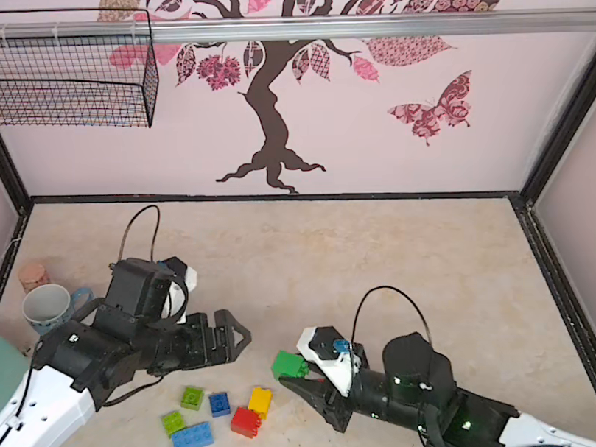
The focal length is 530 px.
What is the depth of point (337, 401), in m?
0.652
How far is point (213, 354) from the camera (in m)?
0.657
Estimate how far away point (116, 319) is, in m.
0.573
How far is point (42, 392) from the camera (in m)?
0.489
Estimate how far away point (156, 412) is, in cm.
91.7
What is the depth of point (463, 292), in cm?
107.5
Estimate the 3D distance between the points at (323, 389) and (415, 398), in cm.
11.9
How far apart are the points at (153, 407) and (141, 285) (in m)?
0.439
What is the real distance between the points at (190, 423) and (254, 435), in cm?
10.9
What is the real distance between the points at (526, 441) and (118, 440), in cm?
62.7
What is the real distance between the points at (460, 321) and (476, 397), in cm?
43.5
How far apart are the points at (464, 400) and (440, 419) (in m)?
0.050
